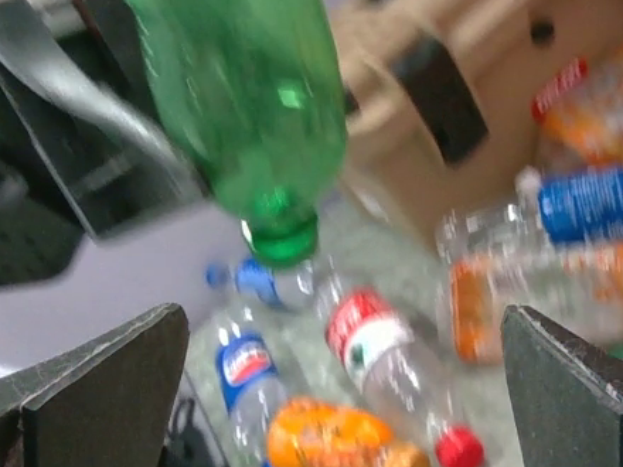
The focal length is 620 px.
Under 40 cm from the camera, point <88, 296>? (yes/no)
no

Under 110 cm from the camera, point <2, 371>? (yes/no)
yes

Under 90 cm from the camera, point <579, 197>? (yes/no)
yes

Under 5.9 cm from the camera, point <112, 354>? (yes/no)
no

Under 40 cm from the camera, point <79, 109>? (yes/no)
yes

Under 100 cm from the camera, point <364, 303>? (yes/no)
yes

